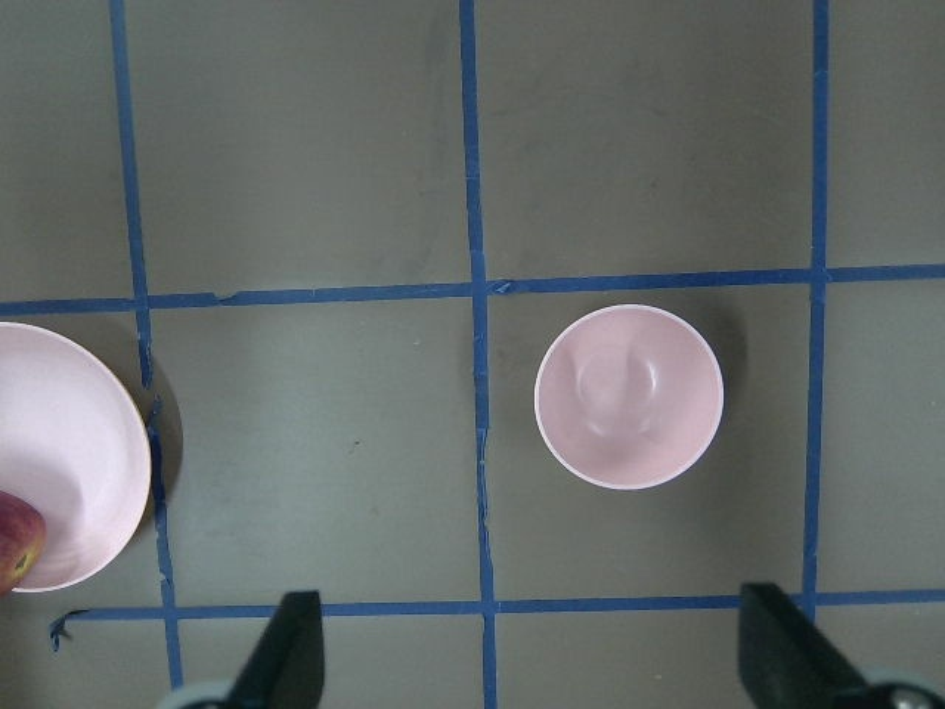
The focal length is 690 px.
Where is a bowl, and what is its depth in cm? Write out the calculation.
Position in the image: (628, 384)
Edges: (535, 396), (722, 396)
Span in the image = 722 - 535 = 187 px
Actual span ≈ 11.8 cm
Distance = focal length · actual span / span in the image = 690 · 11.8 / 187 = 43.5 cm
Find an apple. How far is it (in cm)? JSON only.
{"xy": [21, 523], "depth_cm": 47.2}
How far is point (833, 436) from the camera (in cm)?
48.6
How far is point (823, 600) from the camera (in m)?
0.501
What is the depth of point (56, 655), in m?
0.527
